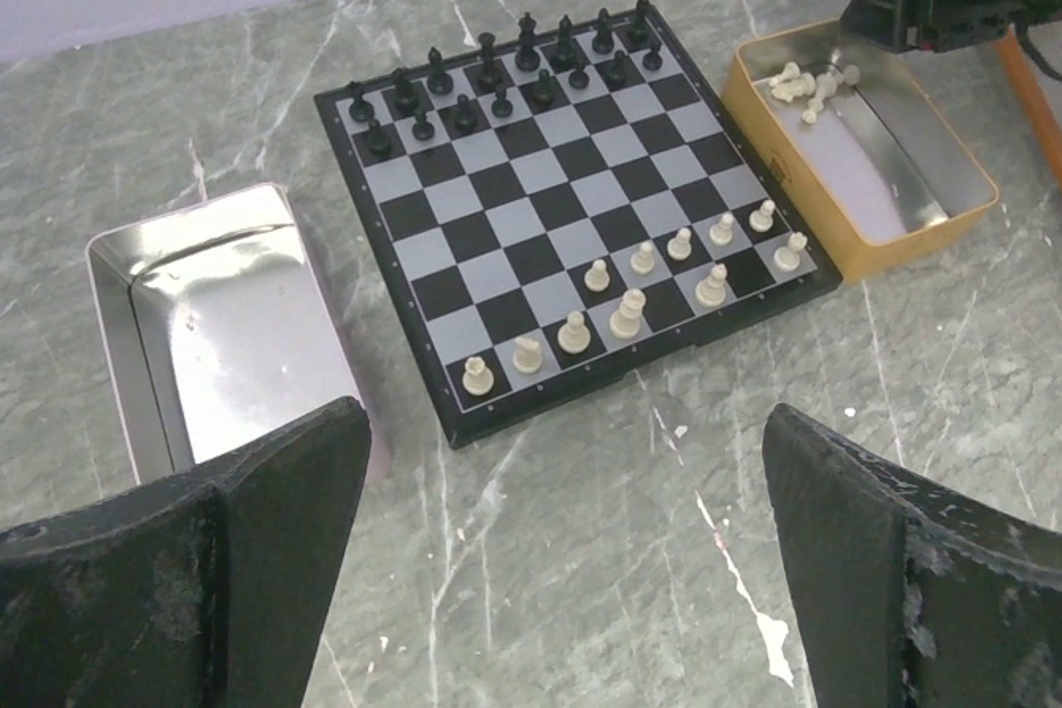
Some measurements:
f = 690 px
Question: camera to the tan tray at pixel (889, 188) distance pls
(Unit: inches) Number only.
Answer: 20.5

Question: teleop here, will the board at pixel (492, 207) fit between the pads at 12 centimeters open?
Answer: Nope

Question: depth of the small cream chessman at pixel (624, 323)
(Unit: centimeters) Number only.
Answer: 42.9

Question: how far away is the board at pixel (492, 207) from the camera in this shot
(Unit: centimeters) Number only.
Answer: 46.6

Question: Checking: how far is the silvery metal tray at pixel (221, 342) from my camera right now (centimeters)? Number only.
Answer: 42.7

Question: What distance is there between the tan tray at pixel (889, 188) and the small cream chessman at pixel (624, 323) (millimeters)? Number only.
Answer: 248

